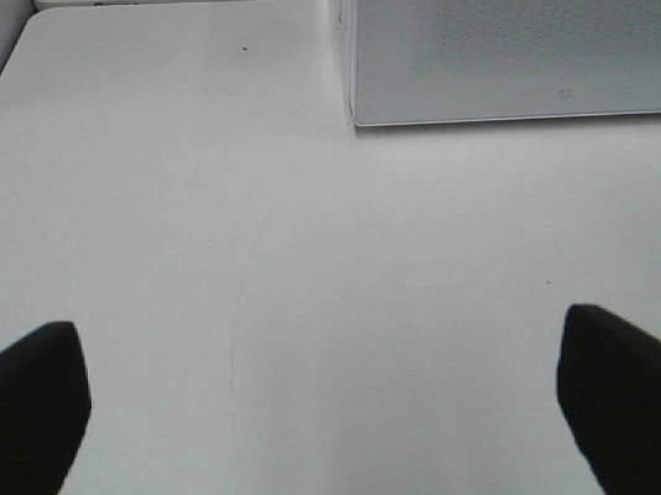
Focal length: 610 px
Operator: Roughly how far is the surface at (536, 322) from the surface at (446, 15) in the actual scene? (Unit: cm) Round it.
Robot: It comes to 23 centimeters.
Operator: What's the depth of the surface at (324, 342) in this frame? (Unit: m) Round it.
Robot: Roughly 0.41 meters.
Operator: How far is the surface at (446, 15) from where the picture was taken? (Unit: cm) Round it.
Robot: Depth: 45 centimeters.
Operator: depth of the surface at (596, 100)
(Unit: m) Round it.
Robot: Approximately 0.53 meters.
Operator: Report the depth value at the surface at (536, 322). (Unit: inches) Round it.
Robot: Roughly 17 inches.
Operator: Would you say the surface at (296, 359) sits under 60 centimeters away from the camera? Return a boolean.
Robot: True
